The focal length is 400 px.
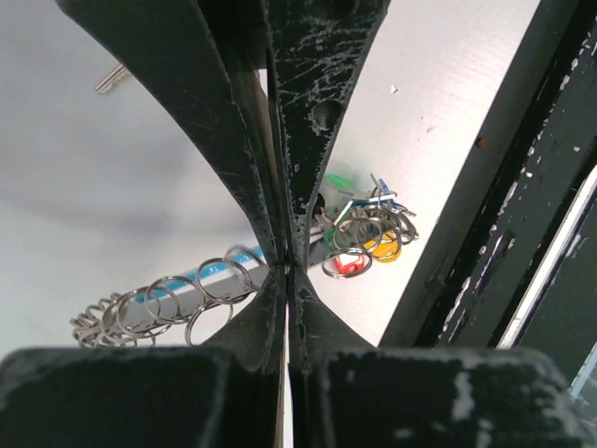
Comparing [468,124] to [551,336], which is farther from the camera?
[551,336]

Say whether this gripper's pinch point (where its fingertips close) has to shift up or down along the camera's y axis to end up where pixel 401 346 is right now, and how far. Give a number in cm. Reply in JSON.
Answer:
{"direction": "down", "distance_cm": 8.4}

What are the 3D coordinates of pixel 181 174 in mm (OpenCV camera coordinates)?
(-87, -37, 299)

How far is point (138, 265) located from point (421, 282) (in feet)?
0.739

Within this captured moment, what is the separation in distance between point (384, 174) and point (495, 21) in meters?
0.131

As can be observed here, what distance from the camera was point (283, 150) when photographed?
0.333 feet

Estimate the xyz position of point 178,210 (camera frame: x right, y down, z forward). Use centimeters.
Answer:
(-9.1, -1.0, 30.3)

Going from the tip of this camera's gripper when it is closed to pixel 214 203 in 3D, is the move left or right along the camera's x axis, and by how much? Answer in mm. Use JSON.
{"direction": "left", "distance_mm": 60}

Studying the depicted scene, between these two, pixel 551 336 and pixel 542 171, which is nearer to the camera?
pixel 542 171

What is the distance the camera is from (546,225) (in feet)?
1.014

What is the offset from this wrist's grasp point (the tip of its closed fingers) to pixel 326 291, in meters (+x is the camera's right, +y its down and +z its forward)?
(0.026, 0.035, 0.167)

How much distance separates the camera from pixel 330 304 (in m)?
0.318

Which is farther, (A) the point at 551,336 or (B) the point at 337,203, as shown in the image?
(A) the point at 551,336

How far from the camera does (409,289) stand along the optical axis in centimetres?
32.8

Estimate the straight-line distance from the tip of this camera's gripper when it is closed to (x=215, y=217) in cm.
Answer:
16.8

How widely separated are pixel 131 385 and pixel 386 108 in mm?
290

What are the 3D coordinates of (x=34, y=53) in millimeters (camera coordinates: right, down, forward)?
(-188, -121, 282)

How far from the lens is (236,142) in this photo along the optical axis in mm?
99

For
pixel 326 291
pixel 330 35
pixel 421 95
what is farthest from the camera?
pixel 326 291

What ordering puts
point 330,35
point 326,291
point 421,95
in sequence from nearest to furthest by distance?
point 330,35 → point 421,95 → point 326,291

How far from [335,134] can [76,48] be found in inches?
10.59

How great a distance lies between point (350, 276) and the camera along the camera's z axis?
308 millimetres

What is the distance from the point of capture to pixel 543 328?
12.66 inches

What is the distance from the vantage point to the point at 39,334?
31.7 centimetres

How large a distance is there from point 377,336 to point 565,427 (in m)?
0.306

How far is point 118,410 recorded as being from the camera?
0.099 ft

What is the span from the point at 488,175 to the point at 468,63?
0.284 feet
